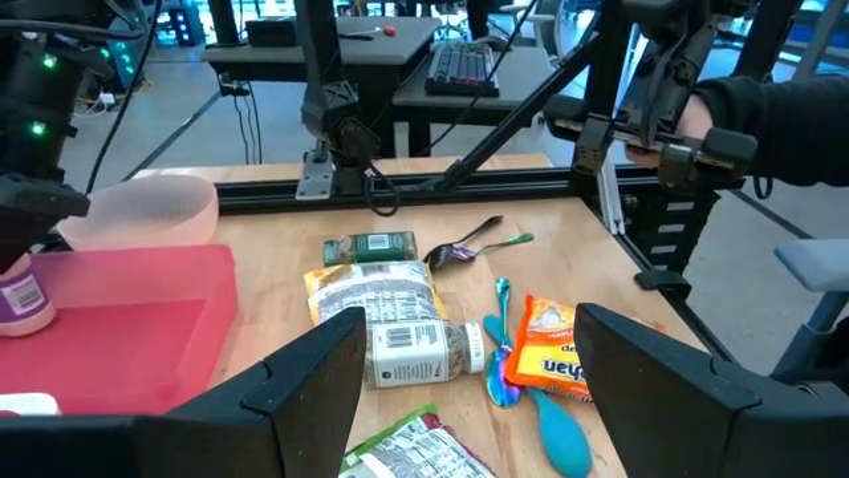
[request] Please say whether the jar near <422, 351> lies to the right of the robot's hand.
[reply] No.
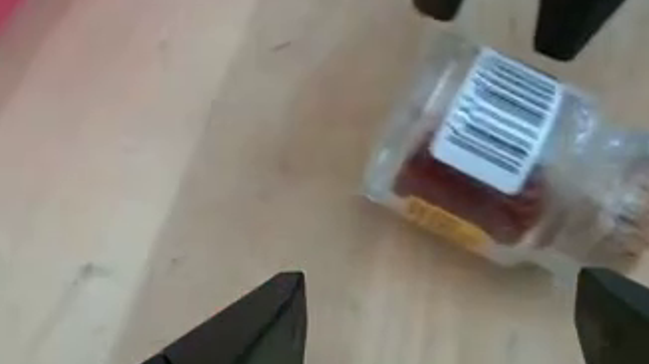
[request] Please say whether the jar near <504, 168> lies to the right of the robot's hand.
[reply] Yes.
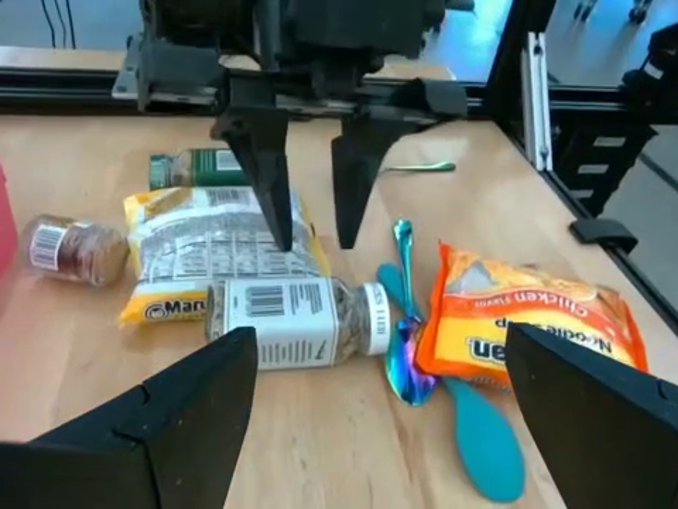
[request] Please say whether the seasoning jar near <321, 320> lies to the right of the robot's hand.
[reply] No.
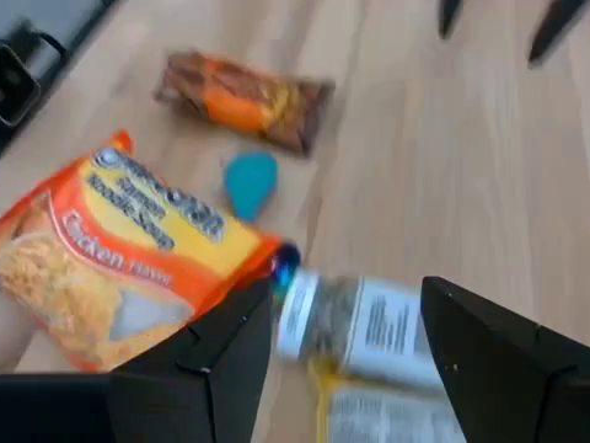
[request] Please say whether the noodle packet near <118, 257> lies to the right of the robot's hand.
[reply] No.
